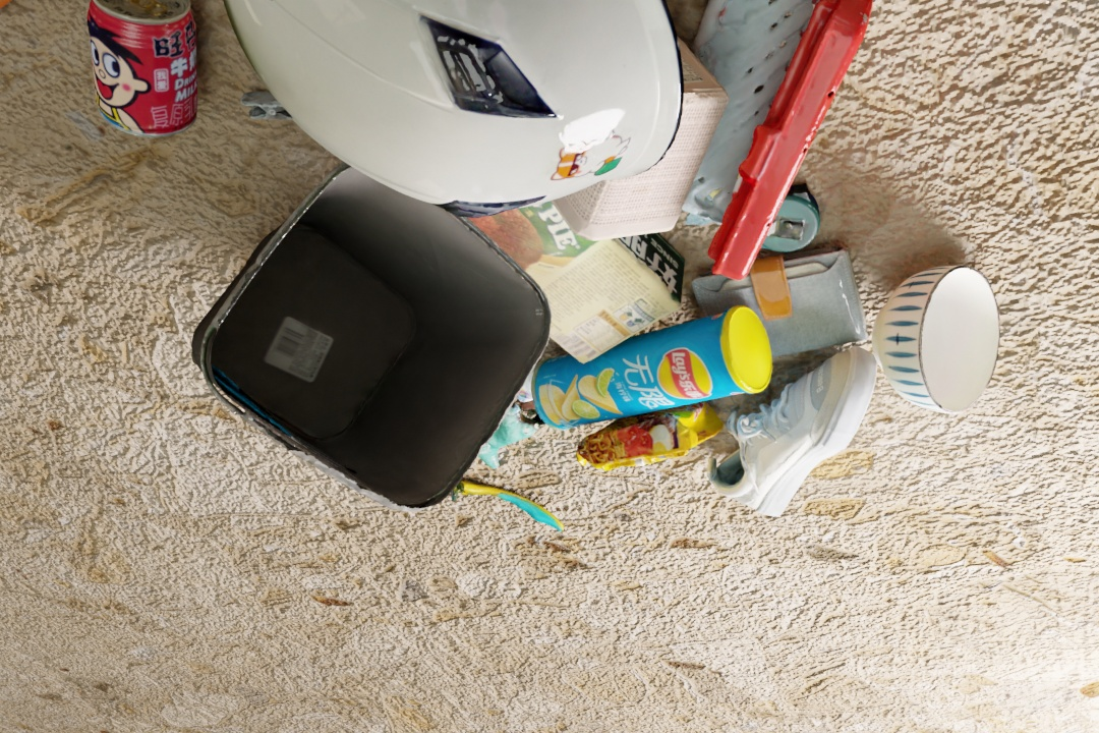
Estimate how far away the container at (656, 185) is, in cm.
62.2
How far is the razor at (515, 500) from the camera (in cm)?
102.8
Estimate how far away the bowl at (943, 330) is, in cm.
75.0
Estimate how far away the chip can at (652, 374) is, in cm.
80.4
